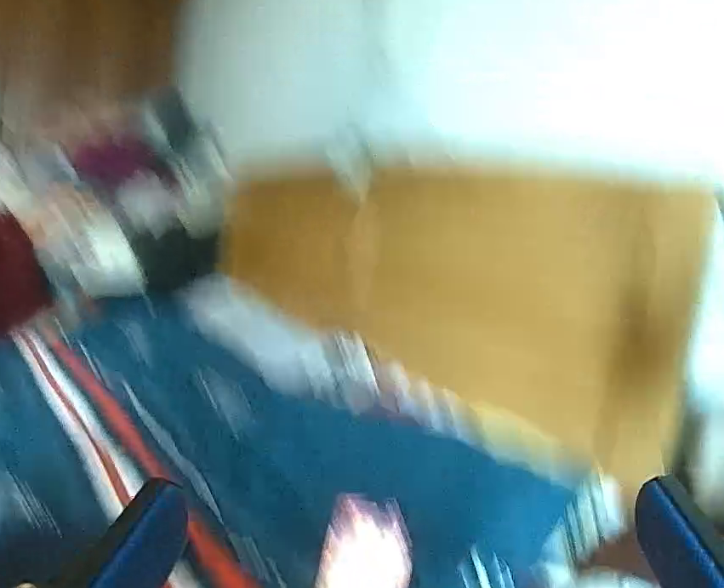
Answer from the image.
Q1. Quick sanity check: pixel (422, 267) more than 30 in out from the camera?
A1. Yes.

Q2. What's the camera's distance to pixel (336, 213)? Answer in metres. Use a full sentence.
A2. The estimated depth of pixel (336, 213) from the camera is 1.144 m.

